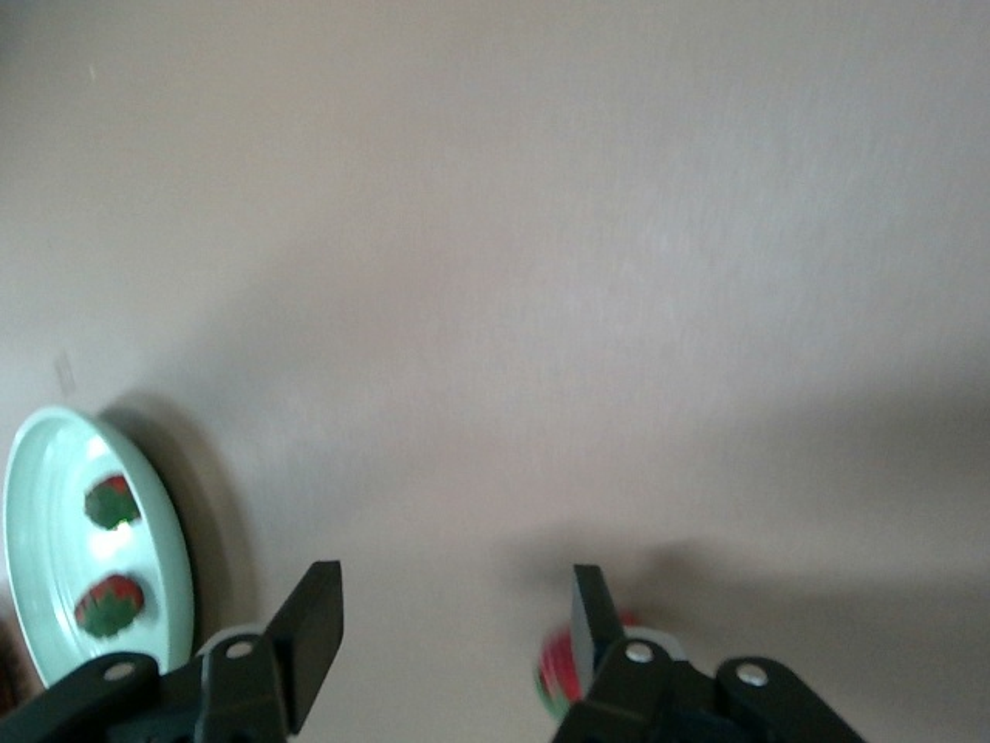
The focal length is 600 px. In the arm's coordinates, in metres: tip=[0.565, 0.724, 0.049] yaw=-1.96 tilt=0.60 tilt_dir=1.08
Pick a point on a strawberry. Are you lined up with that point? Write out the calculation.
Strawberry: pixel (112, 602)
Spot straight below the gripper: (554, 536)
Error right in the picture ~ -0.293 m
Error up in the picture ~ -0.087 m
Picture right, in the arm's axes = (cos(yaw), sin(yaw)) = (cos(-1.96), sin(-1.96)) = (-0.379, -0.925)
Picture up, in the arm's axes = (-sin(yaw), cos(yaw)) = (0.925, -0.379)
Move = error right * picture right + error up * picture up = -0.293 * (-0.379, -0.925) + (-0.087) * (0.925, -0.379) = (0.031, 0.304) m
Goal = tip + move = (0.565, 0.724) + (0.031, 0.304) = (0.596, 1.028) m
Length of the move = sqrt(0.031**2 + 0.304**2) = 0.306 m
Lined up (within 0.02 m)? 0.306 >= 0.02, so no
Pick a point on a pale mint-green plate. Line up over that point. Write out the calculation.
Pale mint-green plate: pixel (64, 452)
Spot straight below the gripper: (554, 536)
Error right in the picture ~ -0.365 m
Error up in the picture ~ -0.003 m
Picture right, in the arm's axes = (cos(yaw), sin(yaw)) = (cos(-1.96), sin(-1.96)) = (-0.379, -0.925)
Picture up, in the arm's axes = (-sin(yaw), cos(yaw)) = (0.925, -0.379)
Move = error right * picture right + error up * picture up = -0.365 * (-0.379, -0.925) + (-0.003) * (0.925, -0.379) = (0.136, 0.339) m
Goal = tip + move = (0.565, 0.724) + (0.136, 0.339) = (0.701, 1.063) m
Length of the move = sqrt(0.136**2 + 0.339**2) = 0.365 m
Already lined up (within 0.02 m)? 0.365 >= 0.02, so no
